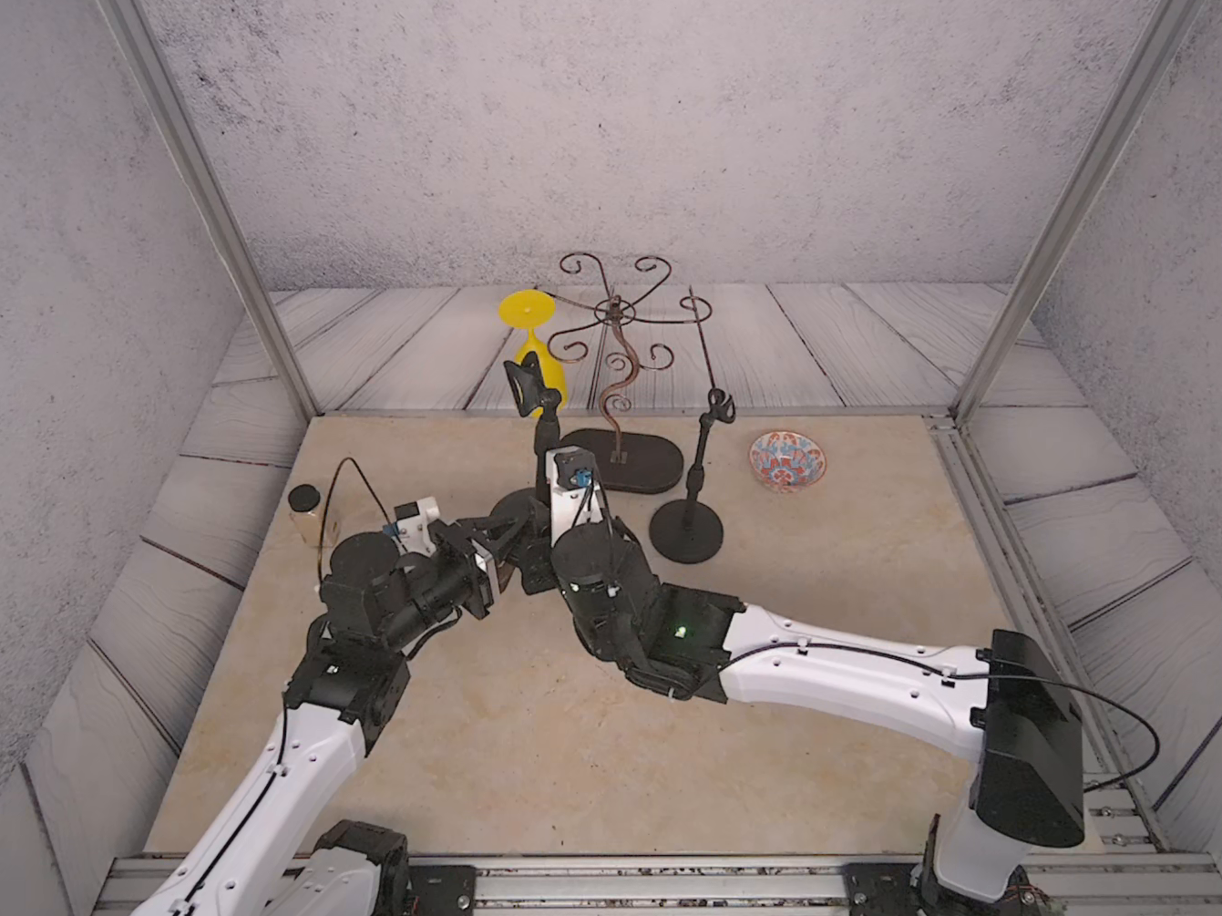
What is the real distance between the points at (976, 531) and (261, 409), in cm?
116.0
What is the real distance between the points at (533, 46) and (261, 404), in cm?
68.7
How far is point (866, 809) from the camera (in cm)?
81.3
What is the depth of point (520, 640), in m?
0.96
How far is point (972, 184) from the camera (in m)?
0.96
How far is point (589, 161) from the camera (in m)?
0.94
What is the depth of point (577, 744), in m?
0.86
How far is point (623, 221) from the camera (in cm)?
100.2
